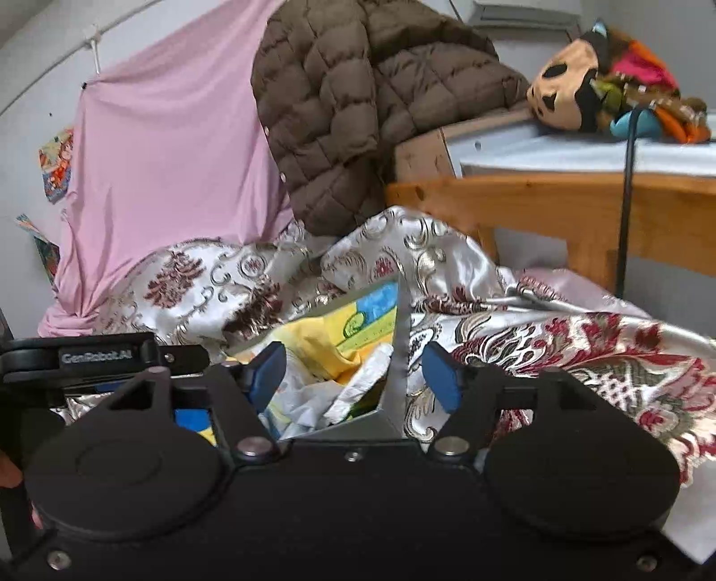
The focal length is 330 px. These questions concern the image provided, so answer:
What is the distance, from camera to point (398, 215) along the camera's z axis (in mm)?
529

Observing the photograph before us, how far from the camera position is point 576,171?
265 mm

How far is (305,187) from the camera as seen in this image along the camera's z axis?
78.3 centimetres

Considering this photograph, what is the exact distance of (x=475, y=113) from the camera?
0.602 m

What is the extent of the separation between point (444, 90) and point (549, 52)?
1407 mm

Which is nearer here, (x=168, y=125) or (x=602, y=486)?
(x=602, y=486)

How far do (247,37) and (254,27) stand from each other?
0.062 m

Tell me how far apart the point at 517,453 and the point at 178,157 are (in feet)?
3.946

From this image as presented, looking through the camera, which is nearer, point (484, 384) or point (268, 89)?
point (484, 384)

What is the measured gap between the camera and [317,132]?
0.706 metres

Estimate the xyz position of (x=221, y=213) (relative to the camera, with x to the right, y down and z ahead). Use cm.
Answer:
(-45.8, -27.5, 98.4)

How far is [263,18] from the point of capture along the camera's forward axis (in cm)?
95.4

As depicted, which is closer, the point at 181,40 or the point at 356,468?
the point at 356,468

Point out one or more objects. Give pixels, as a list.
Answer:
- black cable (627, 201)

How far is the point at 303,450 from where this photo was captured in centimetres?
6.1

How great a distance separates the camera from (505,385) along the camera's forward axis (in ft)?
0.279

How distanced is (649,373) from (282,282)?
0.591m

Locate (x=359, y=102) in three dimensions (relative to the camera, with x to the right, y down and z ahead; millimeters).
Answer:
(-11, -390, 585)
